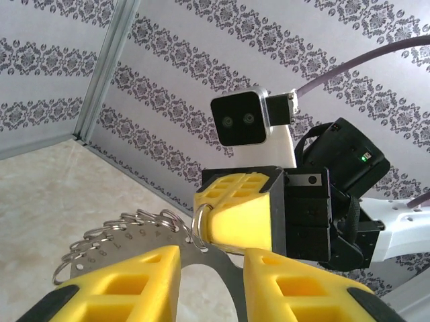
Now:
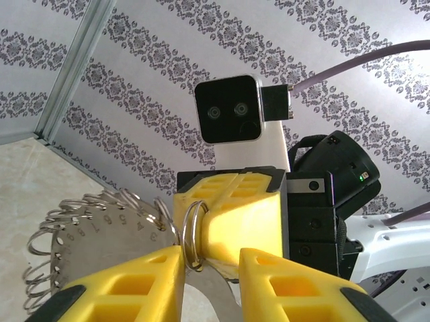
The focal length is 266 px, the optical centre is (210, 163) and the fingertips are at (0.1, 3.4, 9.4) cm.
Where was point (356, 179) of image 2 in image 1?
[359, 160]
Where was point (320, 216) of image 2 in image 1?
[316, 205]
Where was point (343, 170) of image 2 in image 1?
[346, 153]
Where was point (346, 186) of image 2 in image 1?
[351, 169]
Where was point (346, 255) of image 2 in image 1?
[364, 232]
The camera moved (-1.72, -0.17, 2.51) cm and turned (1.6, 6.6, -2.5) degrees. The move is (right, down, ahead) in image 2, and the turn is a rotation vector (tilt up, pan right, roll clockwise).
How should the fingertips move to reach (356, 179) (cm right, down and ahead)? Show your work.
Same point in image 1: (359, 160)
Lens distortion: small
Without the rotation = (359, 160) rotated by (-1.6, -6.6, 2.5) degrees = (321, 173)
Disparity in x = 321 - 356 = -35 px
Pixels from centre = 321 - 210 = 111 px
Depth = (focal length * move right - pixels from centre * move ahead) / disparity = (266 * (-1.72) - 111 * 2.51) / (-35) = (-457.52 - 278.61) / (-35) = -736.13 / (-35) = 21.0 cm
Right of the camera = (x - centre x) * depth / focal length = (356 - 210) * 21.0 / 266 = 11.5 cm
Down from the camera = (y - centre y) * depth / focal length = (179 - 163) * 21.0 / 266 = 1.3 cm
Offset = (right, down, depth) - fingertips = (11.5, 1.3, 21.0) - (0.1, 3.4, 9.4) = (11.4, -2.1, 11.6) cm
Would the fingertips close on that exact spot? no
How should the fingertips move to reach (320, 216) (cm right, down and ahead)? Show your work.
Same point in image 1: (316, 205)
Lens distortion: small
Without the rotation = (316, 205) rotated by (-1.6, -6.6, 2.5) degrees = (280, 215)
Disparity in x = 280 - 320 = -40 px
Pixels from centre = 280 - 210 = 70 px
Depth = (focal length * move right - pixels from centre * move ahead) / disparity = (266 * (-1.72) - 70 * 2.51) / (-40) = (-457.52 - 175.7) / (-40) = -633.22 / (-40) = 15.8 cm
Right of the camera = (x - centre x) * depth / focal length = (320 - 210) * 15.8 / 266 = 6.5 cm
Down from the camera = (y - centre y) * depth / focal length = (216 - 163) * 15.8 / 266 = 3.1 cm
Offset = (right, down, depth) - fingertips = (6.5, 3.1, 15.8) - (0.1, 3.4, 9.4) = (6.4, -0.3, 6.4) cm
Would the fingertips close on that exact spot? no
